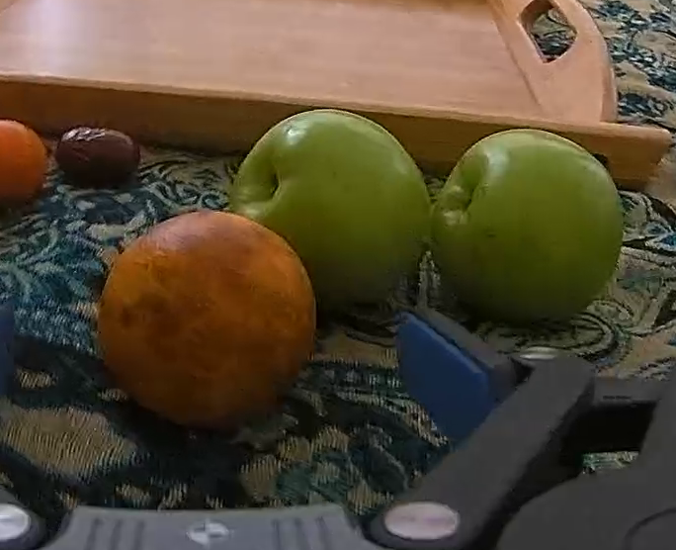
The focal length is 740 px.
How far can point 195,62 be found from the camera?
334mm

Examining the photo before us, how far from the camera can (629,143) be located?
0.271 meters

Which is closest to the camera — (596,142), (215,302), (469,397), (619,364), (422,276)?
(469,397)

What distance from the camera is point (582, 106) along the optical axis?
29.7 centimetres

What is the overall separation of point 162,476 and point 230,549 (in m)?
0.110

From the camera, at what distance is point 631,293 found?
0.226 m

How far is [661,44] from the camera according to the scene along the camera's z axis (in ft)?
1.398

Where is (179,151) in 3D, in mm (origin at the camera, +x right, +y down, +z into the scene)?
(-61, -48, 279)

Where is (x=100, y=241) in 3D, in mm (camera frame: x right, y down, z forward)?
(-72, -9, 217)

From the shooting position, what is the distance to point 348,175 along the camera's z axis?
0.190 meters

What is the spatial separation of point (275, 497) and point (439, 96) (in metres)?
0.218

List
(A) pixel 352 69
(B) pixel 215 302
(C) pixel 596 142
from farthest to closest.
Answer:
1. (A) pixel 352 69
2. (C) pixel 596 142
3. (B) pixel 215 302

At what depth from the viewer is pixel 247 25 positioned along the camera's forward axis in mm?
381

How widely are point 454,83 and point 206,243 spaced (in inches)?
8.37

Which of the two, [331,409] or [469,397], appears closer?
[469,397]

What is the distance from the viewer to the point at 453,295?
0.215 m

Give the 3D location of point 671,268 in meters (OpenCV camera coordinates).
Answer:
(0.110, 0.002, 0.227)

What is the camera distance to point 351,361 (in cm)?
19.3

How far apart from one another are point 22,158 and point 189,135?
0.071m

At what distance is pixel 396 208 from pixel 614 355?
0.079m

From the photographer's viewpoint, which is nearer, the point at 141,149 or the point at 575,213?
the point at 575,213

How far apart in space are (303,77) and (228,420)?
0.689 ft

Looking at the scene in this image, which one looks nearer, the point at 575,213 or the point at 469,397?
the point at 469,397
